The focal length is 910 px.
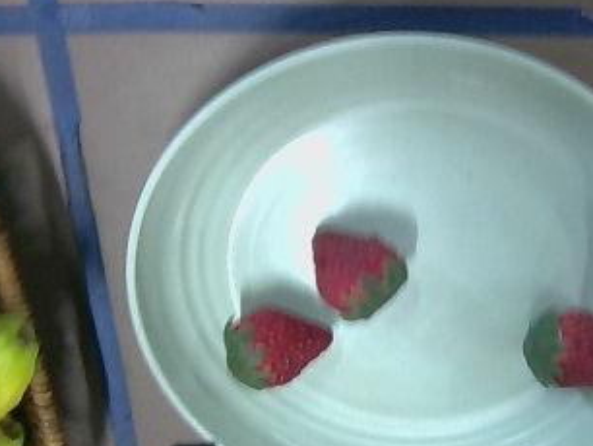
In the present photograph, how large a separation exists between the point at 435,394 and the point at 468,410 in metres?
0.015

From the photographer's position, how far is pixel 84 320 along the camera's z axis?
36.6cm

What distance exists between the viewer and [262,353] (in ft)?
1.057

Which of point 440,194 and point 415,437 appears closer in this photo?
point 440,194

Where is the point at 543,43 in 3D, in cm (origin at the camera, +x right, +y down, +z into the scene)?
(8.0, -5.9, 29.0)

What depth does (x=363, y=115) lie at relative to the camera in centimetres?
29.9

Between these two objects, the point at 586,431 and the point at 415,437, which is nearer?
the point at 586,431

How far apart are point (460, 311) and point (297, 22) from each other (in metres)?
0.120

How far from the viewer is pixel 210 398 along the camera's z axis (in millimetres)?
351

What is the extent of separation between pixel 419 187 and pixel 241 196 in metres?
0.061

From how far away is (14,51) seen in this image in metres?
0.319

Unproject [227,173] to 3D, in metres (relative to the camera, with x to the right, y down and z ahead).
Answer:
(-0.022, -0.016, 0.310)

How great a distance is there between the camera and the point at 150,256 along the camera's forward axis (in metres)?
0.322

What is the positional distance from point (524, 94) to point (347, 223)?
0.078 m

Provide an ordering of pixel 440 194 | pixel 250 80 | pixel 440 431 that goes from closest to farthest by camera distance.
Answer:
1. pixel 250 80
2. pixel 440 194
3. pixel 440 431

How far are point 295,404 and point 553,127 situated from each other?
14.9 centimetres

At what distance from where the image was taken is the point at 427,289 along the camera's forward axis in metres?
0.331

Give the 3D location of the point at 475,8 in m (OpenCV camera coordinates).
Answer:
(0.057, -0.069, 0.289)

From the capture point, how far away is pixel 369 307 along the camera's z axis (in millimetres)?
314

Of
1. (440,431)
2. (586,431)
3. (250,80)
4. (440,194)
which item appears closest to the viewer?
(250,80)

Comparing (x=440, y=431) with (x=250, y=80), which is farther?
(x=440, y=431)

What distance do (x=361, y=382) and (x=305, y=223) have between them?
0.235 feet

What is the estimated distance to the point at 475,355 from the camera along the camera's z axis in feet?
1.115
